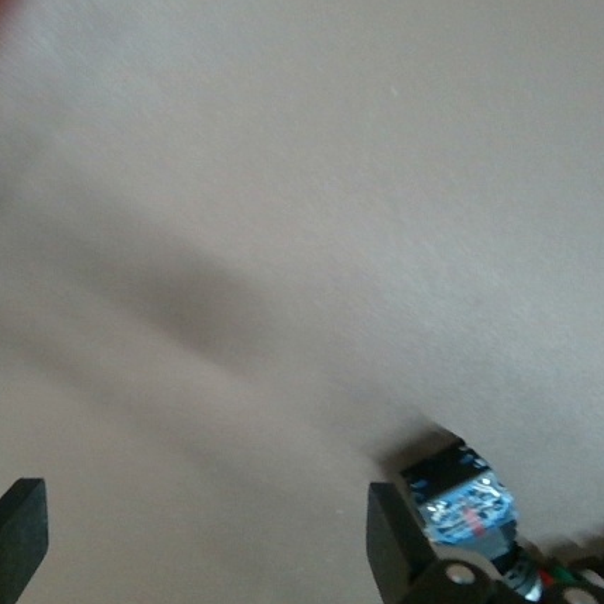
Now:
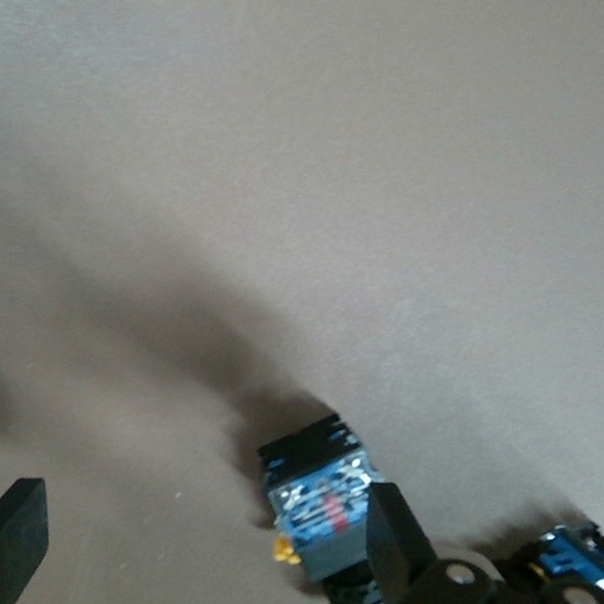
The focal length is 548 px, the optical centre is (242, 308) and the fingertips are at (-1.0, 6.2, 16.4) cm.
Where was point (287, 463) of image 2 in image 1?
[430, 485]
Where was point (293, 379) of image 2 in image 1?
[424, 416]
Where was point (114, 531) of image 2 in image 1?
[289, 542]
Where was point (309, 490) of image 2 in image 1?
[451, 505]
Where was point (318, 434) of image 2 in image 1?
[451, 458]
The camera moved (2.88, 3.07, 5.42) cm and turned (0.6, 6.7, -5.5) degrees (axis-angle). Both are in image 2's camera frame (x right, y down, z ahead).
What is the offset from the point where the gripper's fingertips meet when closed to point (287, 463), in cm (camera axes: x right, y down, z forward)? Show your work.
In image 1: (430, 485)
Lens distortion: small
With the camera's turn undone = (430, 485) rotated by (-0.6, -6.7, 5.5) degrees = (344, 500)
Disparity in x = 344 - 287 = 57 px
Pixels from centre = 344 - 242 = 102 px
Depth = (focal length × move right - pixels from centre × move ahead) / disparity = (548 × 2.88 - 102 × 5.42) / 57 = (1578.24 - 552.84) / 57 = 1025.4 / 57 = 18.0 cm
Right of the camera = (x - centre x) × depth / focal length = (287 - 242) × 18.0 / 548 = 1.5 cm
Down from the camera = (y - centre y) × depth / focal length = (463 - 308) × 18.0 / 548 = 5.1 cm
Offset = (right, down, depth) - fingertips = (1.5, 5.1, 18.0) - (-1.0, 6.2, 16.4) = (2.5, -1.1, 1.6) cm
If I closed now, would that point be between the fingertips? no
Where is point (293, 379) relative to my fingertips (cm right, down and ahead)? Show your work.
In image 1: (424, 416)
Lens distortion: small
With the camera's turn undone = (424, 416) rotated by (-0.6, -6.7, 5.5) degrees = (345, 432)
Disparity in y = 432 - 379 = 53 px
Pixels from centre = 432 - 308 = 124 px
Depth = (focal length × move down - pixels from centre × move ahead) / disparity = (548 × 3.07 - 124 × 5.42) / 53 = (1682.36 - 672.08) / 53 = 1010.28 / 53 = 19.1 cm
Right of the camera = (x - centre x) × depth / focal length = (293 - 242) × 19.1 / 548 = 1.8 cm
Down from the camera = (y - centre y) × depth / focal length = (379 - 308) × 19.1 / 548 = 2.5 cm
Offset = (right, down, depth) - fingertips = (1.8, 2.5, 19.1) - (-1.0, 6.2, 16.4) = (2.8, -3.7, 2.7) cm
If I closed now, would that point be between the fingertips? no
